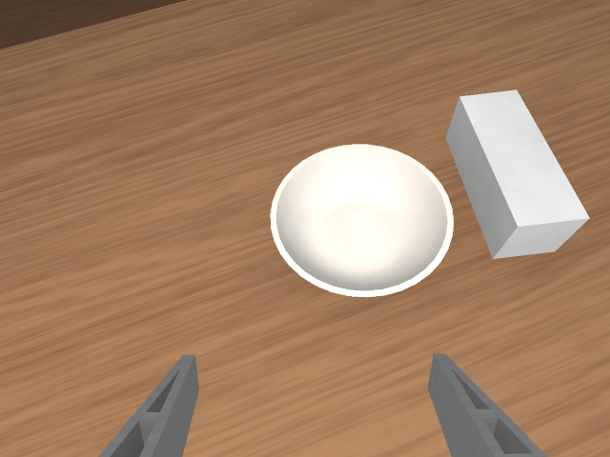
Tell me the distance from the viewpoint to the bowl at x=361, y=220. (Unit: inches) No need to be exact. Leave out the unit. 9
Forward distance along the gripper's axis, fingertips to the block? (Unit: inches) No need to be exact. Leave out the unit. 4
The surface at x=204, y=208 — depth? (Unit: inches) No need to be exact. Leave out the unit. 9
How far forward must the end effector still travel before its fingertips draw even with the surface at x=558, y=447? (Unit: inches) No need to be exact. Leave out the unit. 1
Is the surface at x=477, y=75 positioned less than 7 inches from the arm's fingertips? Answer yes or no. No.
Horizontal alignment with the bowl requires moving which way, left or right? right
The block: left or right of the hand? right
sideways + vertical offset from gripper axis to the surface at x=558, y=447
(Unit: inches) No need to be exact. right: 4, down: 3
